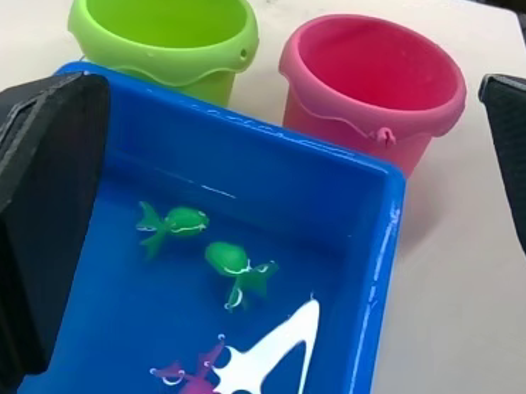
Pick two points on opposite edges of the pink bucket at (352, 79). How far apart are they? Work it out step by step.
Actual size: about 10.4 cm
Edge pixels: (282, 52), (456, 121)
Size in pixels = sqrt((456 - 282)^2 + (121 - 52)^2) = 187 px
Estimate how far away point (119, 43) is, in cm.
29.6
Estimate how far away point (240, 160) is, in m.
0.287
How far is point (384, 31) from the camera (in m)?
0.351
